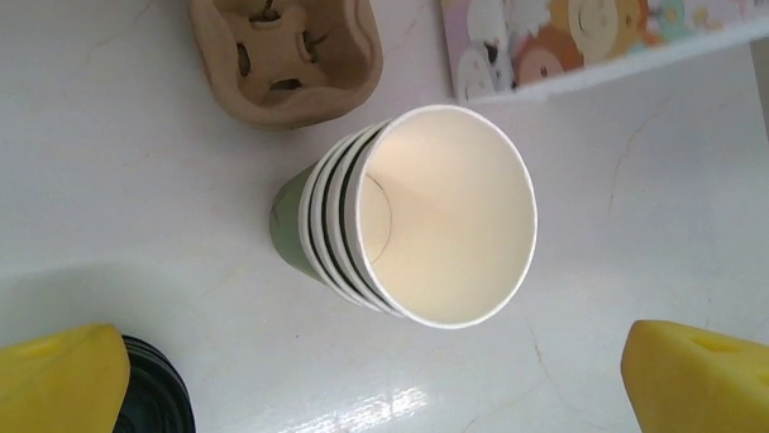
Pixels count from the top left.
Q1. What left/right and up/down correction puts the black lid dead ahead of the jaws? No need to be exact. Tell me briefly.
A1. 0.10 m to the left and 0.15 m down.

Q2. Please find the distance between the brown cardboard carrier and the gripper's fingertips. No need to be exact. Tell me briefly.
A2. The fingertips are 0.27 m from the brown cardboard carrier.

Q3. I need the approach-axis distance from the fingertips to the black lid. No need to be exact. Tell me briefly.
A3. 0.09 m from the fingertips.

